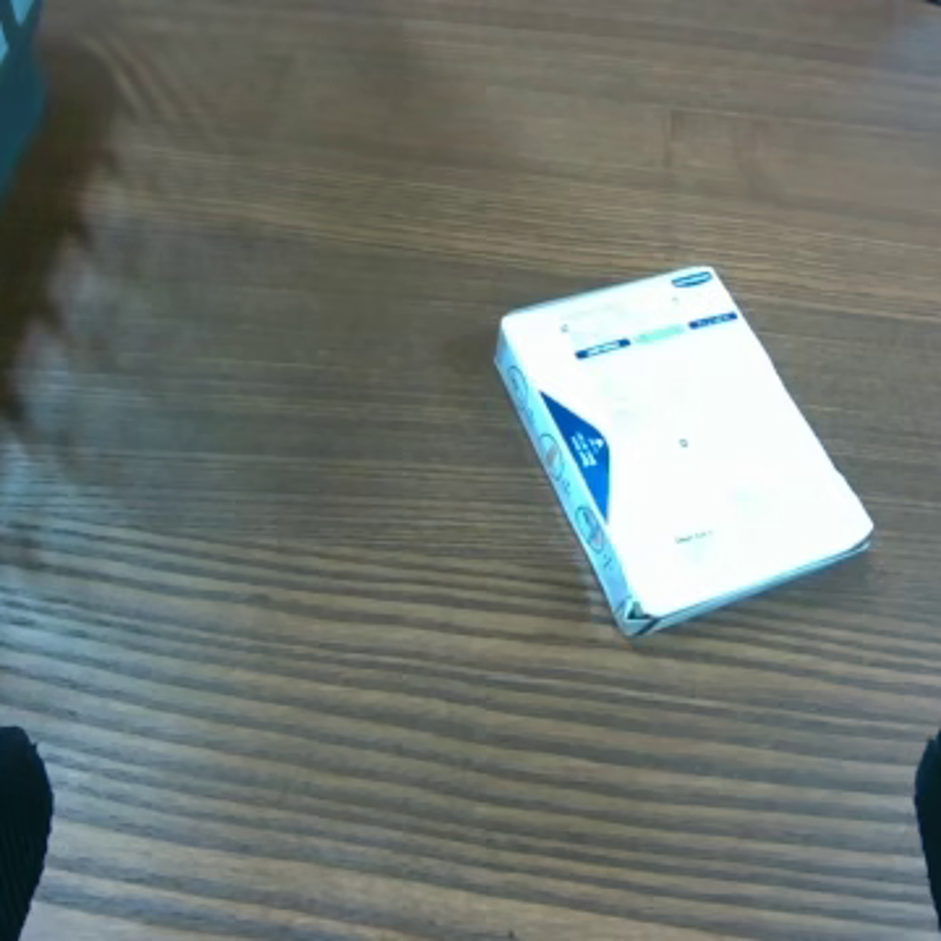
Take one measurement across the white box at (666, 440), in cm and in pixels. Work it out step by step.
Physical size: about 8.0 cm
Edge pixels: (558, 491), (783, 386)
Size in the image = sqrt((783 - 558)^2 + (491 - 386)^2) = 248 px
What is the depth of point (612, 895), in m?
0.219
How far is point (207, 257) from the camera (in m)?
0.304
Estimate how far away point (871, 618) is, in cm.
26.3
